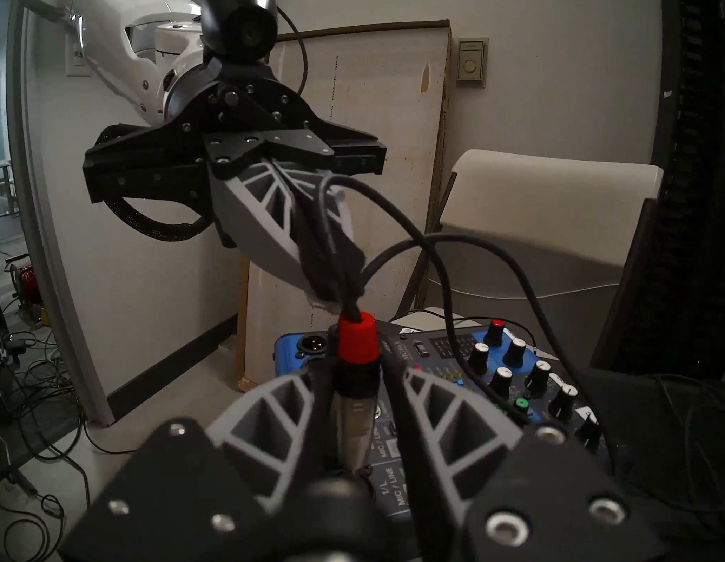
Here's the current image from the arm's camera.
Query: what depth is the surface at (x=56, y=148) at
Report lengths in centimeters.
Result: I'd say 73.9 cm.
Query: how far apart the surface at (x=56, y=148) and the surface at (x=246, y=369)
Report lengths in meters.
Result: ~0.910 m
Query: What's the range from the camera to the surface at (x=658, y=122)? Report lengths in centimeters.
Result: It's roughly 75.6 cm from the lens.
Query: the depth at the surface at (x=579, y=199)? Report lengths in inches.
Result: About 26.7 in.
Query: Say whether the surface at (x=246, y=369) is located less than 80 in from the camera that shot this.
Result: yes
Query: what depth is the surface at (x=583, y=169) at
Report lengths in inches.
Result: 26.9 in.
